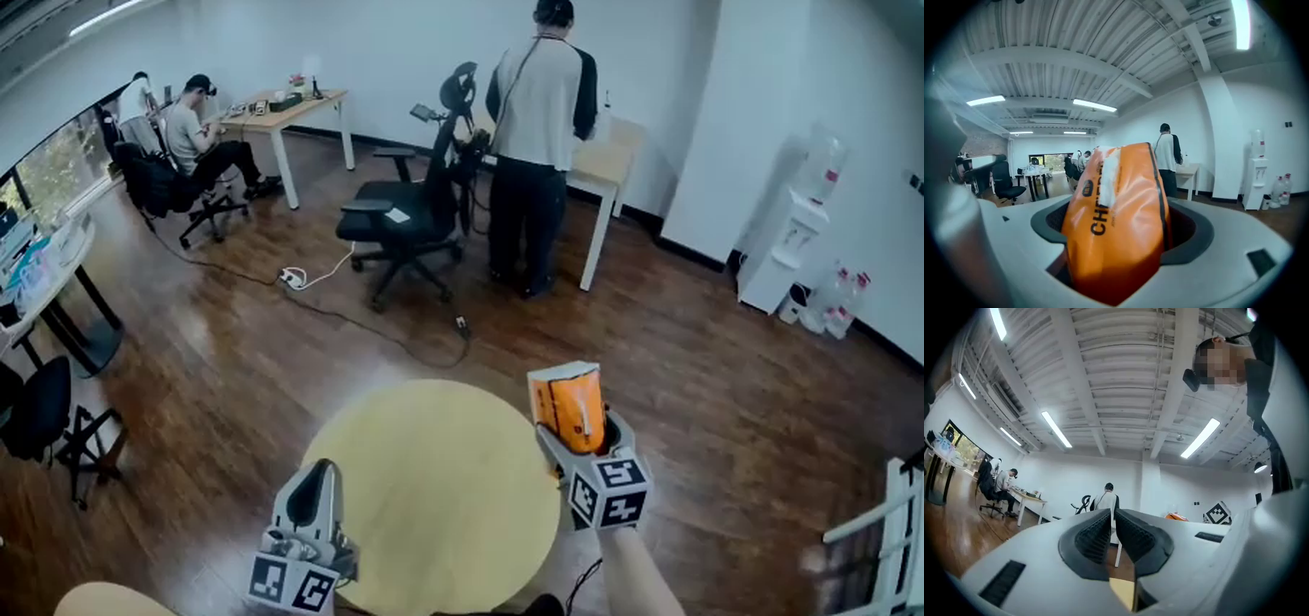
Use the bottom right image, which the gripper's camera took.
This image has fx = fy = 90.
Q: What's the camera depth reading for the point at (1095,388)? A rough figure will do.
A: 5 feet
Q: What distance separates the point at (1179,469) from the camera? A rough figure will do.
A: 8 feet
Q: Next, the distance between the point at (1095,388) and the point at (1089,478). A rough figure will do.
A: 8 feet
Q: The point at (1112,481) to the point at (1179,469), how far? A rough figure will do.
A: 7 feet
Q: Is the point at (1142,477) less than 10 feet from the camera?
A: yes
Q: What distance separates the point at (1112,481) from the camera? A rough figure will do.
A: 8 feet
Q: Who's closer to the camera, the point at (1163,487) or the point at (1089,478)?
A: the point at (1163,487)
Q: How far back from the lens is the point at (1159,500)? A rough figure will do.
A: 7 feet
